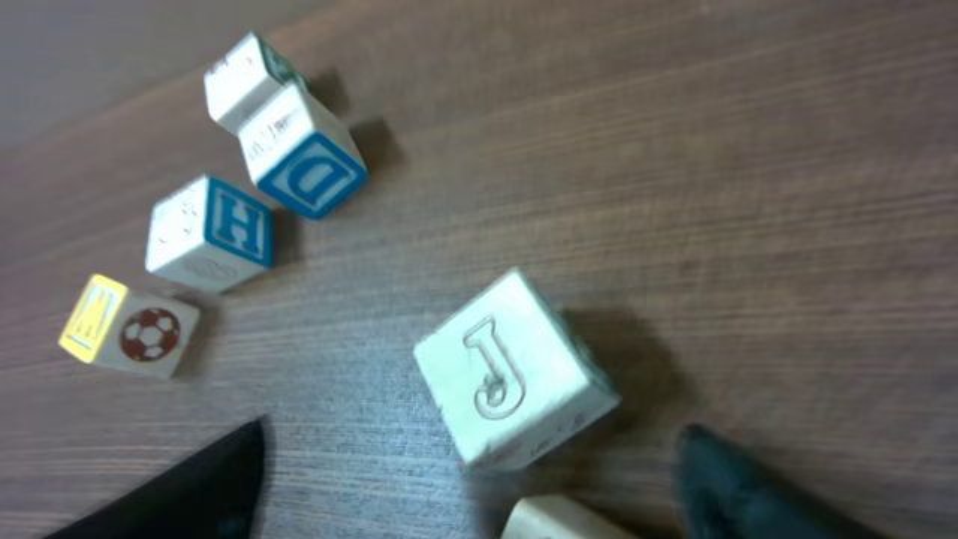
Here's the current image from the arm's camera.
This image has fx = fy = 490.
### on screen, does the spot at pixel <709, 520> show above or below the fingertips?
The spot at pixel <709, 520> appears below the fingertips in the image.

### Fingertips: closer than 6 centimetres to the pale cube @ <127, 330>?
no

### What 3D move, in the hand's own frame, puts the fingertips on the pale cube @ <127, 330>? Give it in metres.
In the end effector's frame, the offset from the fingertips to the pale cube @ <127, 330> is 0.128 metres left, 0.023 metres down and 0.080 metres forward.

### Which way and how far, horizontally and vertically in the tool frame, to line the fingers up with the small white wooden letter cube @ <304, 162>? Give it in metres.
It's 0.059 metres left and 0.035 metres up in the gripper's frame.

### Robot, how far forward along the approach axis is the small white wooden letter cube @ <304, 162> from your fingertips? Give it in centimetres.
About 9.4 centimetres, forward only.

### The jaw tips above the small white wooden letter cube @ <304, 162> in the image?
No.

